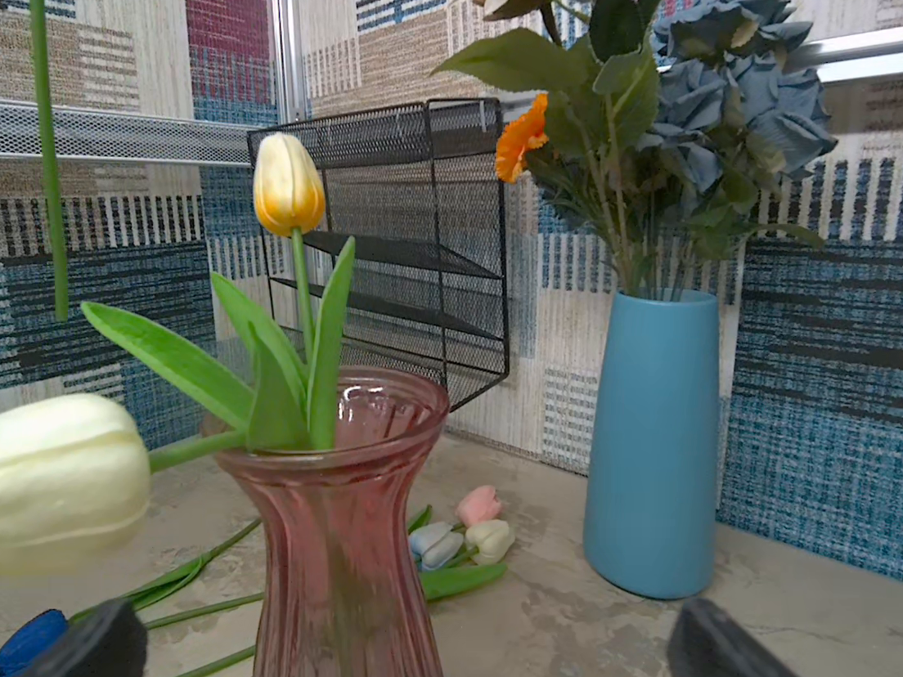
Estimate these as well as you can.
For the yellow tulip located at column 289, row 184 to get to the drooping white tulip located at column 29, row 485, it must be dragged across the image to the left.
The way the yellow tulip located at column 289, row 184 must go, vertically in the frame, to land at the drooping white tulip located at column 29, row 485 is down.
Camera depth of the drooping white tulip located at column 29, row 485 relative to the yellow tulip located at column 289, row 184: closer.
